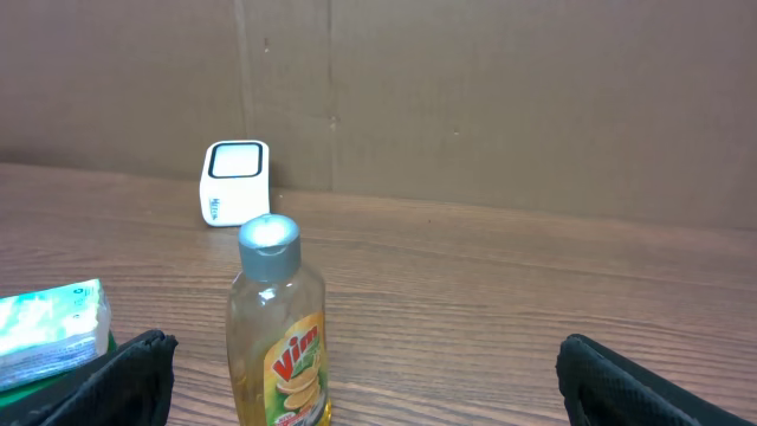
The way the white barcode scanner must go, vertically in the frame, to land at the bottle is down.
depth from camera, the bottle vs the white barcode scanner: closer
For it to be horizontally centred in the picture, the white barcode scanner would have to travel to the right.
